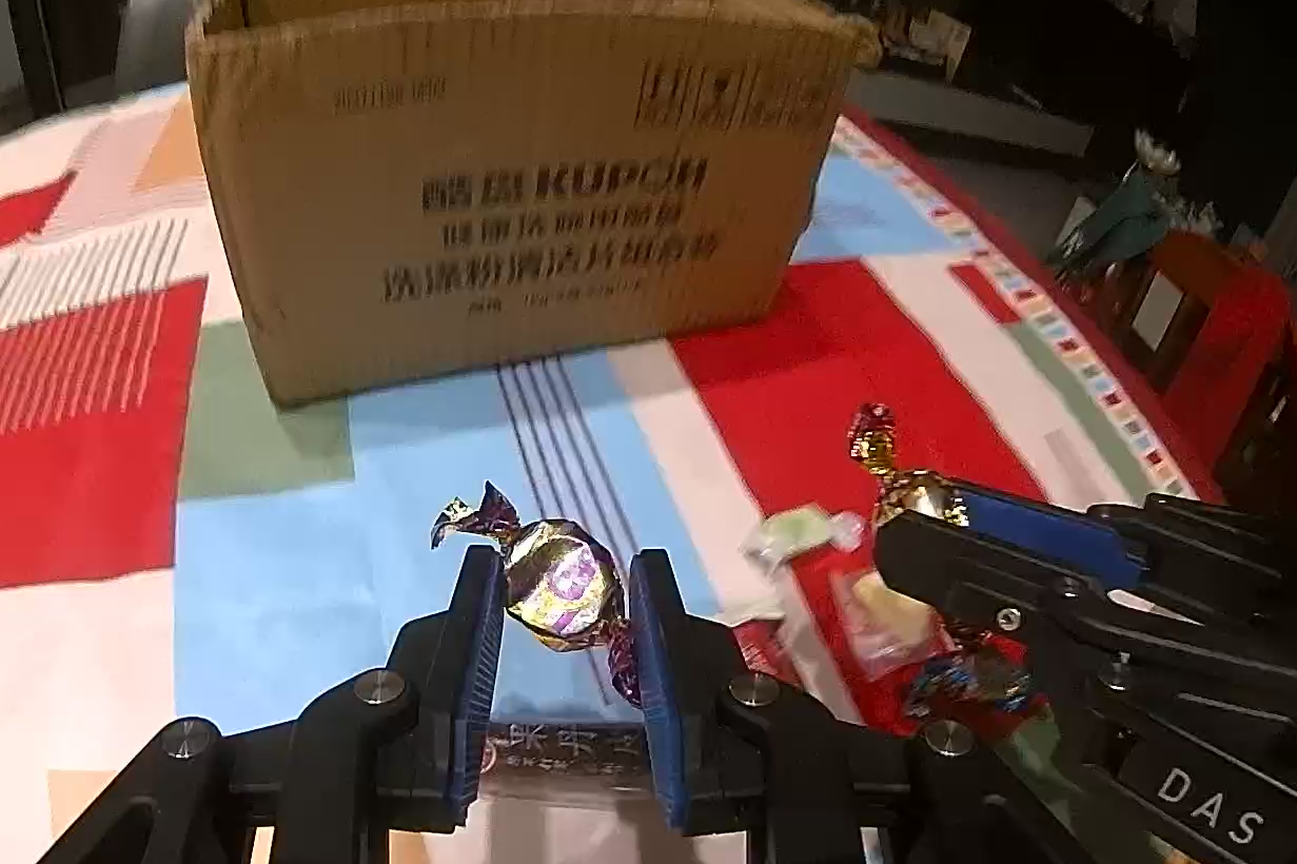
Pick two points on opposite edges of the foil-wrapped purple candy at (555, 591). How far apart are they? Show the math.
Actual size ≈ 2.2 cm
Edge pixels: (525, 626), (599, 543)
Size in the image = sqrt((599 - 525)^2 + (626 - 543)^2) = 111 px
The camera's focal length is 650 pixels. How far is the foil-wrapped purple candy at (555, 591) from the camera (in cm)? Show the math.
Depth = focal length * actual size / size in the image = 650 * 2.2 / 111 = 12.9 cm
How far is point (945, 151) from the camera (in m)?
2.372
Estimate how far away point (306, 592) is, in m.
0.195
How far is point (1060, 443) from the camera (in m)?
0.272
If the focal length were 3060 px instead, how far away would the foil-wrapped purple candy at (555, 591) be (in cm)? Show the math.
Depth = focal length * actual size / size in the image = 3060 * 2.2 / 111 = 60.6 cm
